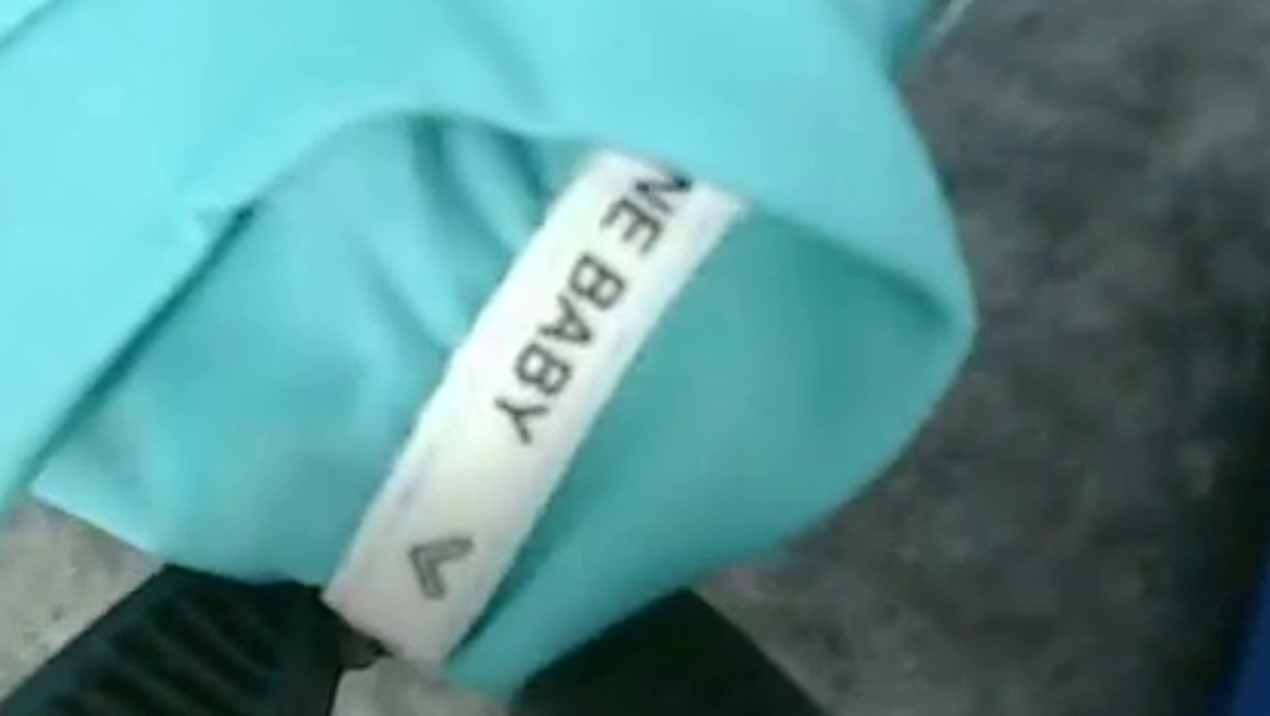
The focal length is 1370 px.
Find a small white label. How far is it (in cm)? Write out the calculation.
Location: (546, 351)
Endpoints: (368, 636), (671, 171)
Apparent size = √((671 - 368)² + (636 - 171)²) = 555 px
True size ≈ 4.4 cm
Depth = focal length × true size / apparent size = 1370 × 4.4 / 555 = 10.9 cm
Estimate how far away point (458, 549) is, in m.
0.107
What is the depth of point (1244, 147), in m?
0.118
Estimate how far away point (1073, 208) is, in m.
0.119
